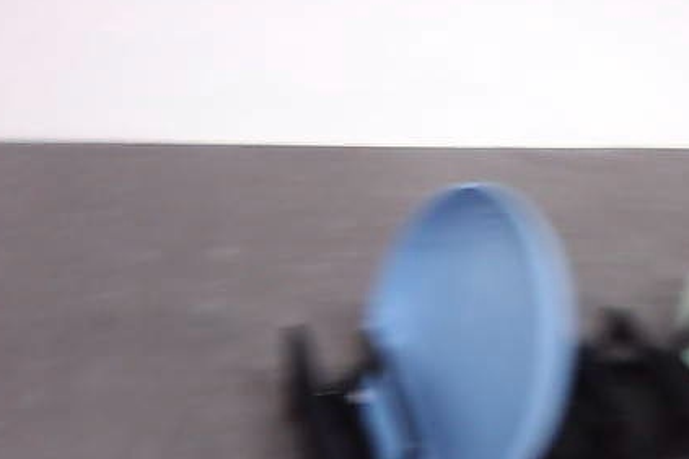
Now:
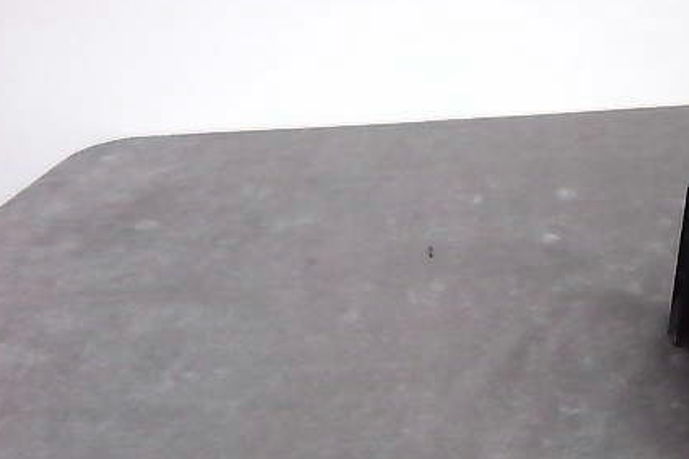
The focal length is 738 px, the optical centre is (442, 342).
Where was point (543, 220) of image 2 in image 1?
[205, 285]
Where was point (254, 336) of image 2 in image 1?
out of view
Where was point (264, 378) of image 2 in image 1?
out of view
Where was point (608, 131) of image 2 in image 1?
[271, 172]
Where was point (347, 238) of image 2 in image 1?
[23, 305]
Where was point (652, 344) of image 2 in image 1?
[274, 419]
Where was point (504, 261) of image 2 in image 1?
[168, 333]
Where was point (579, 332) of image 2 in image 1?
[222, 411]
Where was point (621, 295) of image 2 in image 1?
[259, 370]
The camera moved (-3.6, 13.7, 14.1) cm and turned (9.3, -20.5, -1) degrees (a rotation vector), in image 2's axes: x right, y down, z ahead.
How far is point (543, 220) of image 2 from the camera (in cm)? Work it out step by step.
Match in image 1: (205, 285)
Lens distortion: small
With the camera's turn undone = (205, 285) rotated by (-9.3, 20.5, 1) degrees = (477, 405)
Parallax in y = 405 - 220 = 185 px
Pixels from centre = 405 - 342 = 63 px
Depth = (focal length · move down - pixels from centre · move ahead) / parallax = (738 · 13.7 - 63 · 14.1) / 185 = (10110.6 - 888.3) / 185 = 9222.3 / 185 = 49.9 cm
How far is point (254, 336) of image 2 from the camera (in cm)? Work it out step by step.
Match in image 1: out of view, so can't triangulate
Estimated depth ≈ 40.0 cm
